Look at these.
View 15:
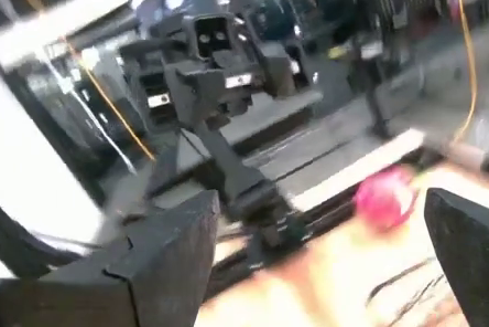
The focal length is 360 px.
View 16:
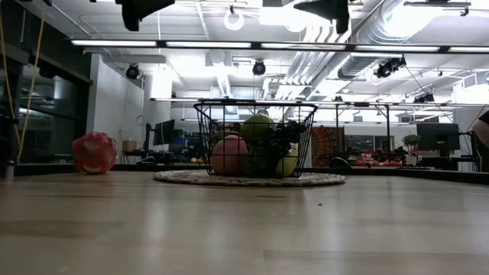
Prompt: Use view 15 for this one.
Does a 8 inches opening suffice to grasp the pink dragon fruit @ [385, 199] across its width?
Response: Yes

